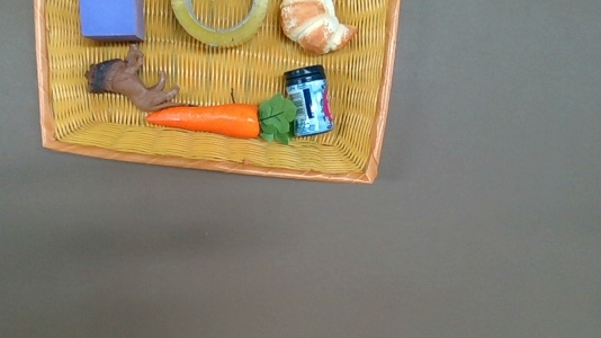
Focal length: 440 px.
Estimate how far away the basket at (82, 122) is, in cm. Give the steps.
True span ≈ 39.6 cm
Edges: (36, 52), (394, 52)
Apparent span = 394 − 36 = 358 px
Depth = focal length × true span / apparent span = 440 × 39.6 / 358 = 48.7 cm
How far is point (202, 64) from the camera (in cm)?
54.7
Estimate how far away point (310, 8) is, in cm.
49.0
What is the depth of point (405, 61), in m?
0.545
